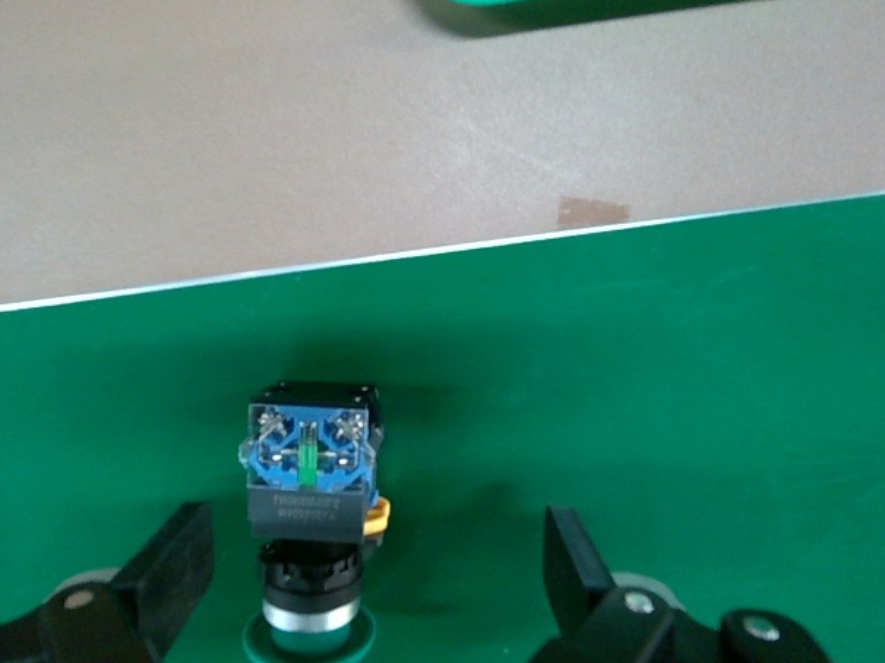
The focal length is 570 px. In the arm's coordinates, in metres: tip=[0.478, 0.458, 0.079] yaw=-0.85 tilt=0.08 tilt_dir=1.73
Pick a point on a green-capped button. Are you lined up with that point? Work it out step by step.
Green-capped button: pixel (307, 473)
Where the gripper would land: (385, 511)
Gap right in the image ≈ -0.019 m
Gap up in the image ≈ 0.018 m
Image right, in the arm's axes = (cos(yaw), sin(yaw)) = (cos(-0.85), sin(-0.85)) = (0.660, -0.751)
Image up, in the arm's axes = (-sin(yaw), cos(yaw)) = (0.751, 0.660)
Move = gap right · image right + gap up · image up = -0.019 · (0.660, -0.751) + 0.018 · (0.751, 0.660) = (0.001, 0.026) m
Target = tip + move = (0.478, 0.458) + (0.001, 0.026) = (0.479, 0.484) m
Length of the move = √(0.001² + 0.026²) = 0.026 m
Lined up (within 0.02 m)? 0.026 ≥ 0.02, so no
